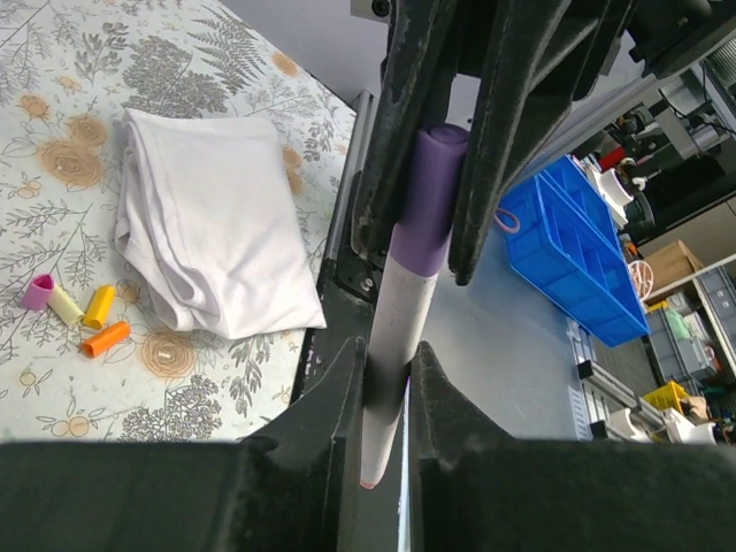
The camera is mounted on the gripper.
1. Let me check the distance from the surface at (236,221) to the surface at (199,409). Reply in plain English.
About 6.6 inches apart.
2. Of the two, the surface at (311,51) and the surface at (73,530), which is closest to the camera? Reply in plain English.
Going with the surface at (73,530).
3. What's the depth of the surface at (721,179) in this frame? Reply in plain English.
154.5 inches.
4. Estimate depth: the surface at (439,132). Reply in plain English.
It's roughly 3.7 inches from the lens.
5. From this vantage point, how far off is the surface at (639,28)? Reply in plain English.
It's 16.1 inches away.
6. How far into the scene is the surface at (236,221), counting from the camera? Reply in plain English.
Approximately 17.8 inches.
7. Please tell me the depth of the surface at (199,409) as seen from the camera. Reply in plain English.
About 14.7 inches from the camera.
